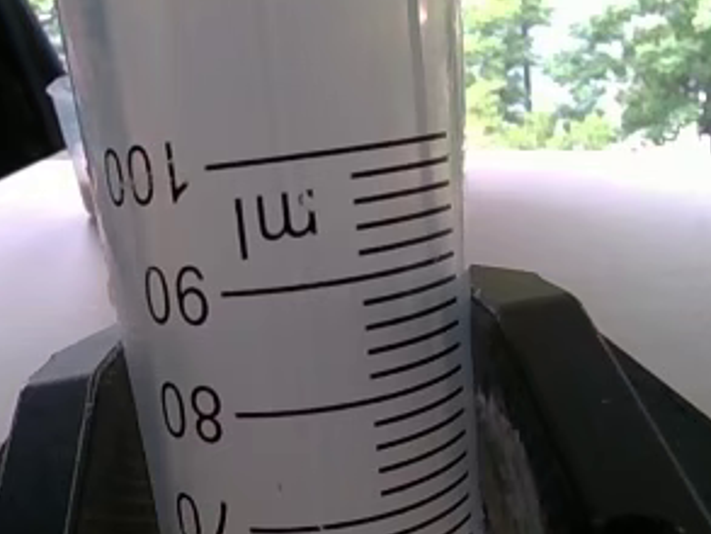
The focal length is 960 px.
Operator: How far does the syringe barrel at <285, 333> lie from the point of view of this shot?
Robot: Close to 7.8 cm.
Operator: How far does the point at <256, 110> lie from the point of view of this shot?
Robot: Close to 7.5 cm.
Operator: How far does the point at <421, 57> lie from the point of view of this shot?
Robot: Close to 8.0 cm.
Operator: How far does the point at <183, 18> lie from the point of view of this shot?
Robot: Close to 7.4 cm.
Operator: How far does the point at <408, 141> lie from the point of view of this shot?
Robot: Close to 7.9 cm.
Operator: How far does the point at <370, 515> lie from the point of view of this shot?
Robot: Close to 8.3 cm.
